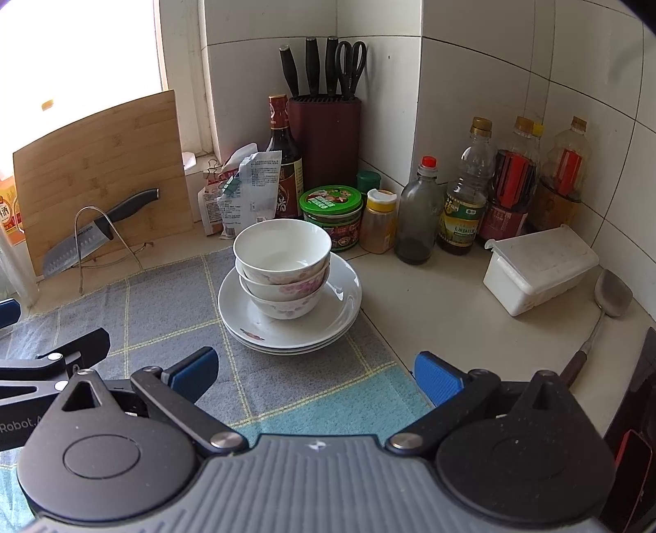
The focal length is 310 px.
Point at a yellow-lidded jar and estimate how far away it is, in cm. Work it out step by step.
Position in the image: (376, 230)
Edges: (374, 253), (384, 190)
Apparent size = √((384 - 374)² + (253 - 190)²) = 64 px
True size ≈ 10.4 cm
Depth = focal length × true size / apparent size = 310 × 10.4 / 64 = 50.4 cm
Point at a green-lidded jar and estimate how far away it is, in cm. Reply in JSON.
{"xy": [333, 208], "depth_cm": 45.6}
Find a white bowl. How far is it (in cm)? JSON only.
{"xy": [281, 250], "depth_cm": 37.1}
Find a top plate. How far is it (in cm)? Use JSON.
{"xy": [338, 306], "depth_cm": 36.9}
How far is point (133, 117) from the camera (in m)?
0.391
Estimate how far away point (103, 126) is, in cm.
37.7
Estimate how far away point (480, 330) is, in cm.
36.6
